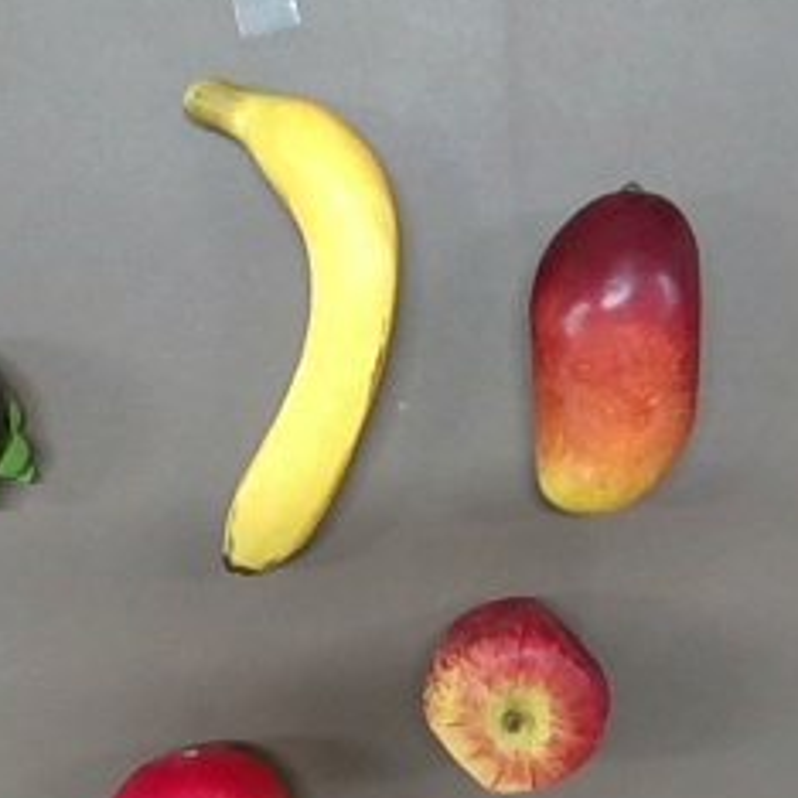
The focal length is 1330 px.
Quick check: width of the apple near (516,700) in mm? 71 mm
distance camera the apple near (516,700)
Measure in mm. 485 mm
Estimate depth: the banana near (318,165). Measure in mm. 487 mm
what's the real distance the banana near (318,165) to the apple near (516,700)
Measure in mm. 210 mm
